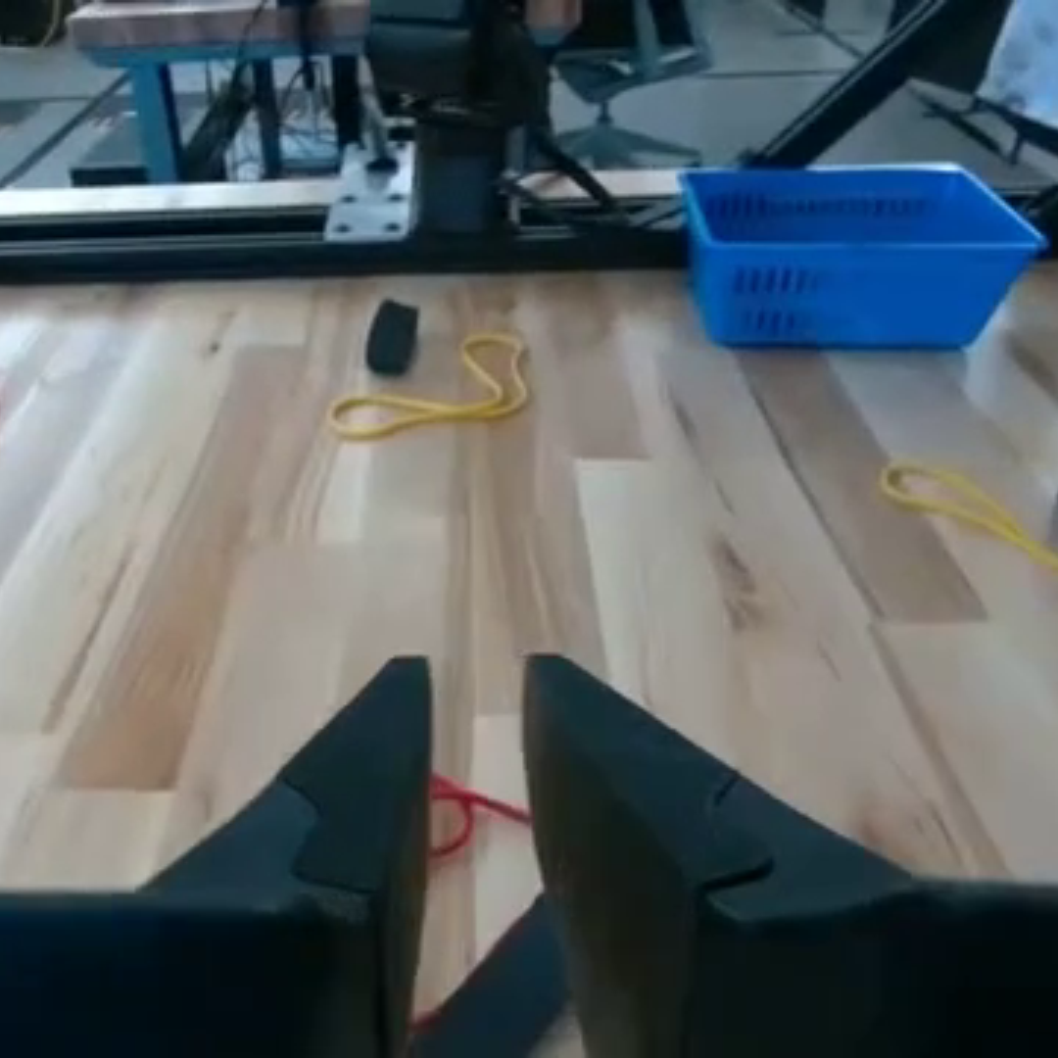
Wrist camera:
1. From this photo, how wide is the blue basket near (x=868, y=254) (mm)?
150 millimetres or so.
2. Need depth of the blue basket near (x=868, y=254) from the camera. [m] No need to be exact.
Looks like 0.43 metres.
